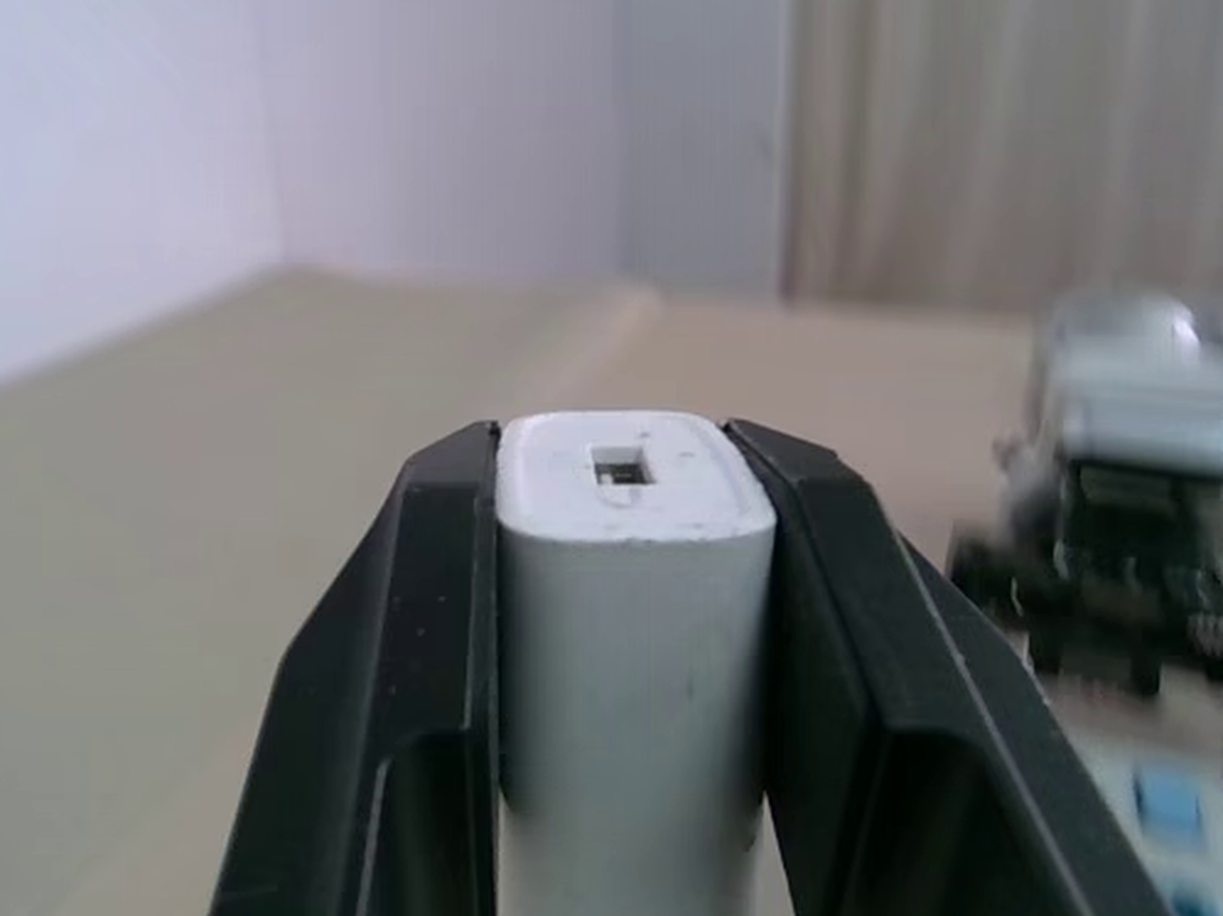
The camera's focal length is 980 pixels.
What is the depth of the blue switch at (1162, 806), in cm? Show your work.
True size ≈ 1.5 cm
Endpoints: (1138, 806), (1199, 806)
Apparent size = 1199 - 1138 = 61 px
Distance = focal length * true size / apparent size = 980 * 1.5 / 61 = 24.1 cm
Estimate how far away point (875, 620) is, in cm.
6.3
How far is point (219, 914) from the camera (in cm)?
5.2
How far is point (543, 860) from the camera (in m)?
0.08
